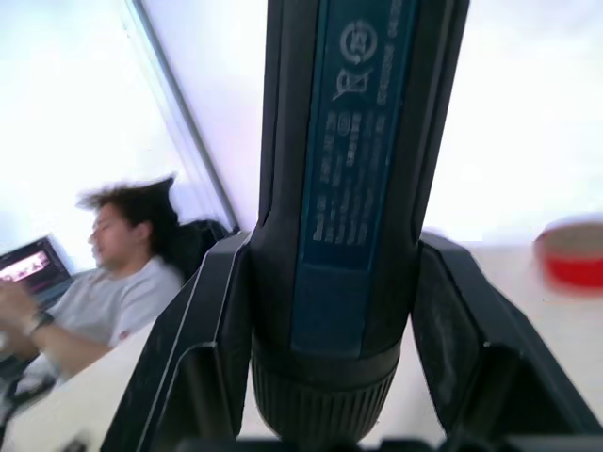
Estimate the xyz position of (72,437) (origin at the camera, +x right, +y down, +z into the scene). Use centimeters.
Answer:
(-32.0, 29.3, 50.0)

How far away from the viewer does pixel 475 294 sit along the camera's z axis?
2.52 inches

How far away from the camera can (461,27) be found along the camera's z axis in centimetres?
6.2

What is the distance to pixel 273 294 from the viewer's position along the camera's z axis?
0.254 feet

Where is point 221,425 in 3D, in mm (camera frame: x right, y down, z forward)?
(-14, 35, 64)

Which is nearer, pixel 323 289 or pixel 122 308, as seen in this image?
pixel 323 289

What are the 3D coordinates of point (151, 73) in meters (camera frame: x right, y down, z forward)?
(-0.460, -0.453, 1.097)

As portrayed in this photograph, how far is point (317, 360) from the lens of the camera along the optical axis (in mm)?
80

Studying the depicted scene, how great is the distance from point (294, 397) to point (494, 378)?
0.04 meters

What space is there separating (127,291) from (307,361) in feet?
3.57

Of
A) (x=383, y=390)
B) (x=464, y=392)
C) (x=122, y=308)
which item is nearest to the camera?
(x=464, y=392)

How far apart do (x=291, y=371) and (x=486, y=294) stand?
0.04 metres

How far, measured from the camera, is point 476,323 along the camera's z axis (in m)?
0.06

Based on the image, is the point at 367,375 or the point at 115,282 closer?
the point at 367,375

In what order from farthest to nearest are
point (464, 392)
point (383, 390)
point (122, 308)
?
point (122, 308) > point (383, 390) > point (464, 392)

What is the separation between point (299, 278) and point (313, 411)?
0.115 feet

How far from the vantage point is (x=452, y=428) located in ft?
0.21

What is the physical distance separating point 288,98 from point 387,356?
60 mm

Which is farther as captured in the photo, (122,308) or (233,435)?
(122,308)

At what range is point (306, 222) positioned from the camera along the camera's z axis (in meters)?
0.07

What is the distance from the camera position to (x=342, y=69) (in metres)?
0.06

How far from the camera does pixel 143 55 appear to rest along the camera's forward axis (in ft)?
3.54

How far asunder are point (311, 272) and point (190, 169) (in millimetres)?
1181
